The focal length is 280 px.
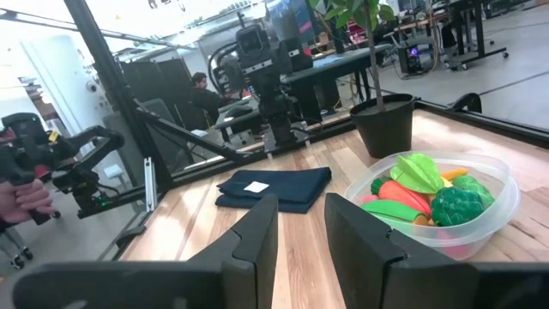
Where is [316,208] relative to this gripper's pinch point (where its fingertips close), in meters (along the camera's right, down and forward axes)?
(0.057, 0.067, 0.352)

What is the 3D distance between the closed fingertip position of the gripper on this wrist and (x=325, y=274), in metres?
0.25

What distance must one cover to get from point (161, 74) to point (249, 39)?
3999 millimetres

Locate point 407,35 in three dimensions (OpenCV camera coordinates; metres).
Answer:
(2.429, -2.230, 5.108)

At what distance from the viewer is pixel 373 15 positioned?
1.523 ft

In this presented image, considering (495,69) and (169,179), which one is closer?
(169,179)

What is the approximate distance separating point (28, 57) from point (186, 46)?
6.476 ft

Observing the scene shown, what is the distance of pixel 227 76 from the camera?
556 millimetres

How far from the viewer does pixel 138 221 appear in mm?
639

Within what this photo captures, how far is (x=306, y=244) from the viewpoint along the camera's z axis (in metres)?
0.39

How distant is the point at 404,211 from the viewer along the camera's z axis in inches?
12.03

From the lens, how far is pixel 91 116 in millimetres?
3900

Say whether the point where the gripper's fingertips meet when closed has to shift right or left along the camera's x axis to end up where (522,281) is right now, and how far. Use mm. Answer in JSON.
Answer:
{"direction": "right", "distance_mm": 21}

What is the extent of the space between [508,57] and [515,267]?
5679 mm

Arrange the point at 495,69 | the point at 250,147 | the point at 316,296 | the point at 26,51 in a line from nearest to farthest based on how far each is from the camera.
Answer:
the point at 316,296, the point at 250,147, the point at 26,51, the point at 495,69

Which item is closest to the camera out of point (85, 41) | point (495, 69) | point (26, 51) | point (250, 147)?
point (85, 41)

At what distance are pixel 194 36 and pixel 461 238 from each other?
485.7 cm

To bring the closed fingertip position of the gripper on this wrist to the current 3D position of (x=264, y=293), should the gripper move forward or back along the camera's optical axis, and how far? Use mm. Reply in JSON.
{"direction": "back", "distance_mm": 37}

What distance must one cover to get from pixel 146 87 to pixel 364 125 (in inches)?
157.93

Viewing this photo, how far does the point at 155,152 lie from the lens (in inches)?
29.89

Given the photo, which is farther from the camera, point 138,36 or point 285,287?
point 138,36

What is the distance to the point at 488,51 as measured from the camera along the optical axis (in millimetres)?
4598

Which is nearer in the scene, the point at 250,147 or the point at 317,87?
the point at 250,147

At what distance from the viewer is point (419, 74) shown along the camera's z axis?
5058 millimetres

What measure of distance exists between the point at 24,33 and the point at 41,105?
824 mm

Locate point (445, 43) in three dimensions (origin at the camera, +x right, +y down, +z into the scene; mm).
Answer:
(3021, -2018, 4929)

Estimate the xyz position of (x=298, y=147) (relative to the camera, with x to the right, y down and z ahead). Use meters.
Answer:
(0.060, -0.025, 0.761)
